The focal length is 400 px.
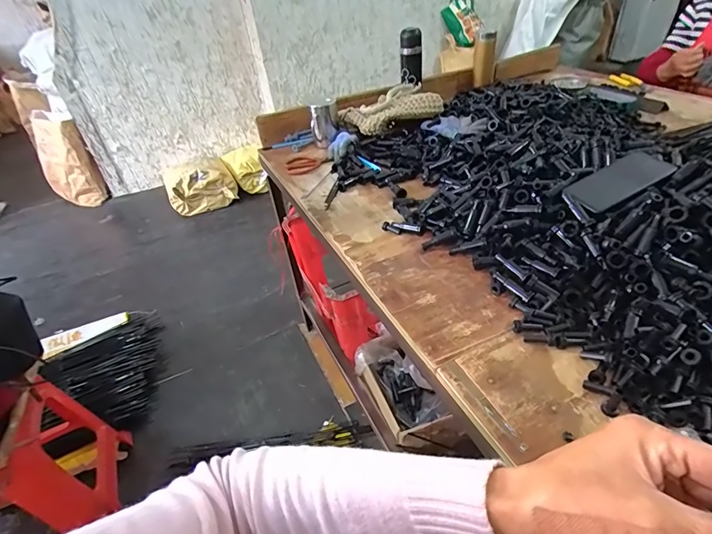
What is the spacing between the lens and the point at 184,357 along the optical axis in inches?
62.77

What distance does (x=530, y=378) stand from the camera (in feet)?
1.624

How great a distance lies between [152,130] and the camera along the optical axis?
93.67 inches

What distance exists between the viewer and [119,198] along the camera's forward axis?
2.422m

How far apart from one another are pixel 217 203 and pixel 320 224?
1724mm

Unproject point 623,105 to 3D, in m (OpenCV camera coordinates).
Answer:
(0.691, -0.418, 1.039)

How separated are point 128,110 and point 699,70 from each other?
8.874 feet

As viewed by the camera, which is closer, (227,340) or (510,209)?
(510,209)

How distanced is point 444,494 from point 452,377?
0.904ft

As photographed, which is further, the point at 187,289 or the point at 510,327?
the point at 187,289

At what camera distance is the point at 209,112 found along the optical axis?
250.5cm

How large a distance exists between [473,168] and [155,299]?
4.818ft

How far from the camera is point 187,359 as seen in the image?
1591 millimetres

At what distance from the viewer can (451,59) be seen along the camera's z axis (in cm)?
252.1

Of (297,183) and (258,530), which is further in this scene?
(297,183)

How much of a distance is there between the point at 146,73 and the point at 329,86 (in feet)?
3.504

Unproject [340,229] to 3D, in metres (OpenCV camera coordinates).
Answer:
(-0.030, -0.073, 0.792)

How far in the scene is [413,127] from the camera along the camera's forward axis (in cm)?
106.3

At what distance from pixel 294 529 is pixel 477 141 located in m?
0.837

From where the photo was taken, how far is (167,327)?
166.3 centimetres

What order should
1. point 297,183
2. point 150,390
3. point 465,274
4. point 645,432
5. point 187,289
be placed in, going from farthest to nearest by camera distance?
1. point 187,289
2. point 150,390
3. point 297,183
4. point 465,274
5. point 645,432

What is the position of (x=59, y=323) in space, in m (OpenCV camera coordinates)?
(-1.247, 0.237, 1.690)

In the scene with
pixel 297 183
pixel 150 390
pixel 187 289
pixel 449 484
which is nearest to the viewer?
pixel 449 484
